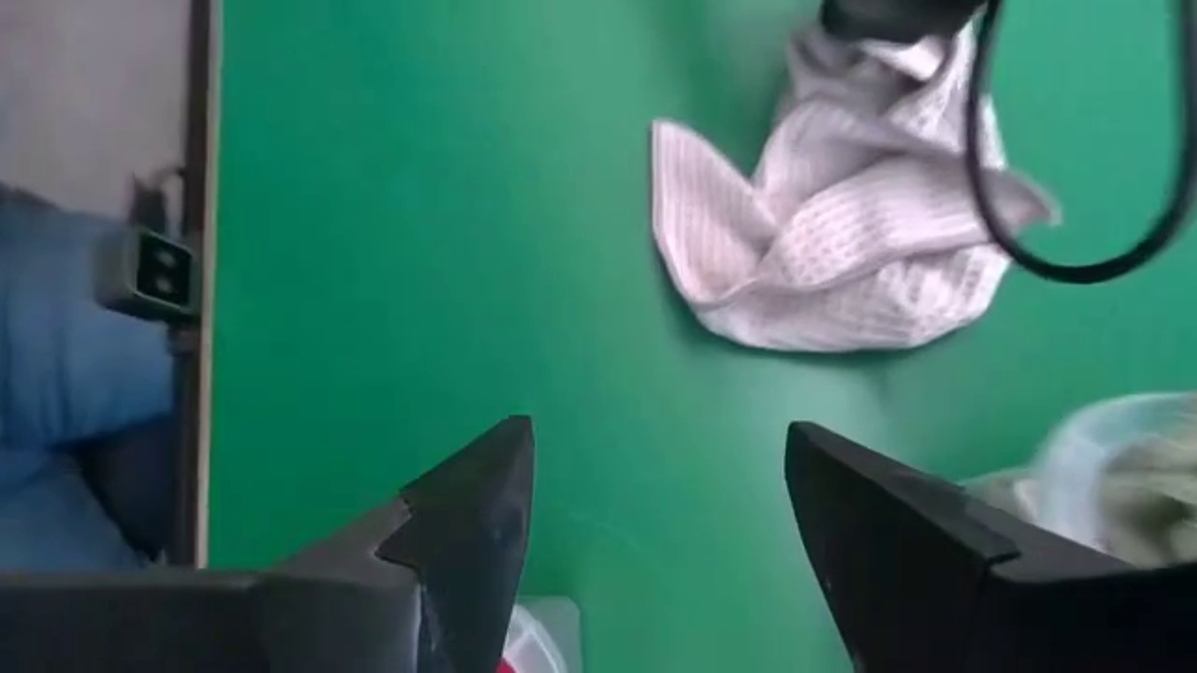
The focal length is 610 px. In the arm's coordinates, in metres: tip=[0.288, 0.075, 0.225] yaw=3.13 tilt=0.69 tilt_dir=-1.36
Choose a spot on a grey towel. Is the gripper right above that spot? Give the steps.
Grey towel: pixel (844, 214)
Going straight down, the gripper lands at: (698, 502)
Offset right in the picture ≈ 0.084 m
Offset up in the picture ≈ 0.150 m
Picture right, in the arm's axes = (cos(yaw), sin(yaw)) = (cos(3.13), sin(3.13)) = (-1.000, 0.012)
Picture up, in the arm's axes = (-sin(yaw), cos(yaw)) = (-0.012, -1.000)
Move = offset right × picture right + offset up × picture up = 0.084 × (-1.000, 0.012) + 0.150 × (-0.012, -1.000) = (-0.086, -0.149) m
New position = tip + move = (0.288, 0.075) + (-0.086, -0.149) = (0.202, -0.074) m
Length of the move = √((-0.086)² + (-0.149)²) = 0.172 m
Lined up (within 0.02 m)? 0.172 ≥ 0.02, so no
